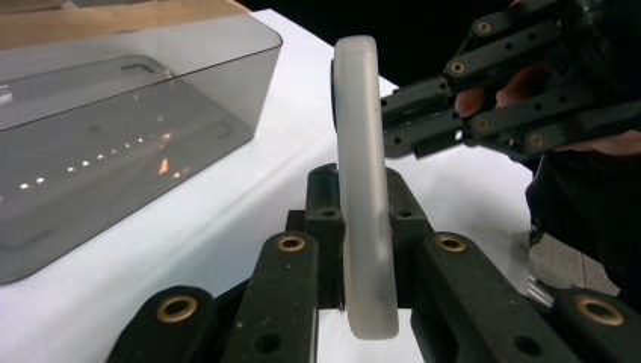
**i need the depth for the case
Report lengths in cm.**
8.4 cm

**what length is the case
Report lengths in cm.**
7.8 cm

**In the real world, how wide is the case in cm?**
1.1 cm

